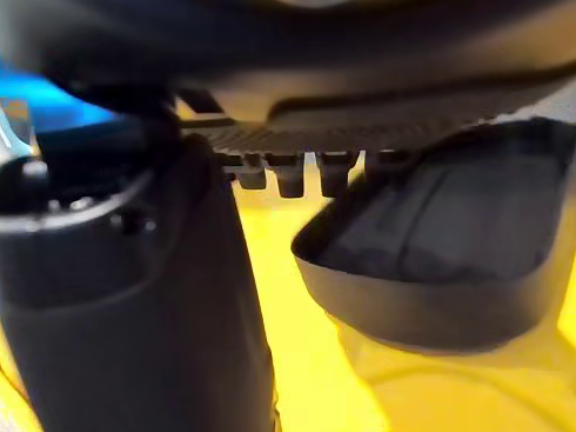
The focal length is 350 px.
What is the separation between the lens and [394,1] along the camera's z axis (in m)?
0.047

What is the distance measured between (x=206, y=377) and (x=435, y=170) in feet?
1.149

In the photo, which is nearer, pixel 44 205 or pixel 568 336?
pixel 44 205

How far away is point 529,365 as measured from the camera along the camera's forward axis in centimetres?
14.7

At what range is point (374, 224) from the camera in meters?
0.314

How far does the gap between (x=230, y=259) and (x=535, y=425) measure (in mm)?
134

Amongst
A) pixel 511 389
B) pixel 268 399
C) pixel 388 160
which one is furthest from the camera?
pixel 388 160

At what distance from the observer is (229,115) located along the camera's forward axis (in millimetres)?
64

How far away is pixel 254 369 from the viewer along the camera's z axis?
0.071 meters

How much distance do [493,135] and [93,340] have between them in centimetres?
39.9

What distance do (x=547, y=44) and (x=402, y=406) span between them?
0.140 metres

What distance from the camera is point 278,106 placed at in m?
0.061

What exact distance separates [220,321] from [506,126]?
386 millimetres

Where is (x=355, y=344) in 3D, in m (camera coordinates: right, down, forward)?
(0.035, 0.068, 0.187)

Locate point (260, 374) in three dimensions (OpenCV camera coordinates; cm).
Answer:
(-0.6, 3.3, 7.3)

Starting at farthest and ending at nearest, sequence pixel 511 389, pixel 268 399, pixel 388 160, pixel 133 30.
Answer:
pixel 388 160
pixel 511 389
pixel 268 399
pixel 133 30

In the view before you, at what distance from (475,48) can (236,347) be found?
61 millimetres

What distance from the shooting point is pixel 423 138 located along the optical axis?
0.081 metres

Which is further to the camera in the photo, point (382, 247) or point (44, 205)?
point (382, 247)

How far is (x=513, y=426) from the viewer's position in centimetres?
12.8

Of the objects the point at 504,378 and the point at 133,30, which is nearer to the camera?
the point at 133,30

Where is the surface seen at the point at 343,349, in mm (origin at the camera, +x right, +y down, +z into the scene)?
(29, 70, 185)

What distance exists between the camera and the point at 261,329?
0.079 meters
